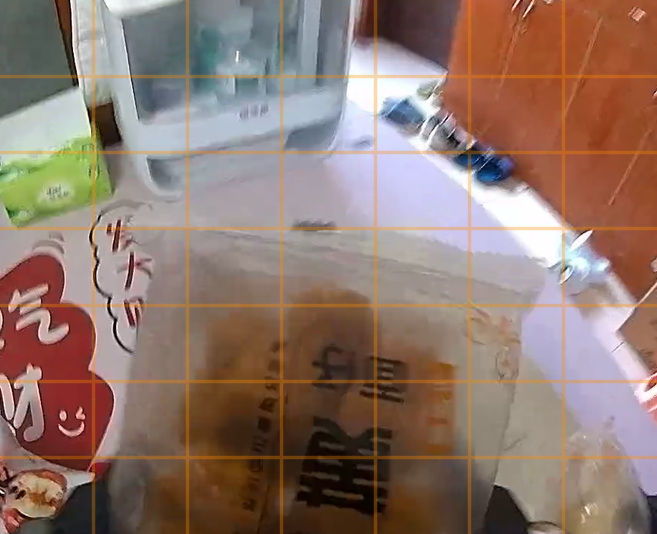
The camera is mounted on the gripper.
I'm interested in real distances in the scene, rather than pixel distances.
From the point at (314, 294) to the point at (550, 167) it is 1.958m.
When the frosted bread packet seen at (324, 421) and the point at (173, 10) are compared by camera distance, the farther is the point at (173, 10).
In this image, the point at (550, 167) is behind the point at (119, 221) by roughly 1.271m.
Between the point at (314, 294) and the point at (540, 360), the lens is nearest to the point at (314, 294).
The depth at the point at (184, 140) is 0.427m.
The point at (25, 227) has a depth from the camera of 0.452m.
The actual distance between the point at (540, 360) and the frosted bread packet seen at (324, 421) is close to 0.388m.
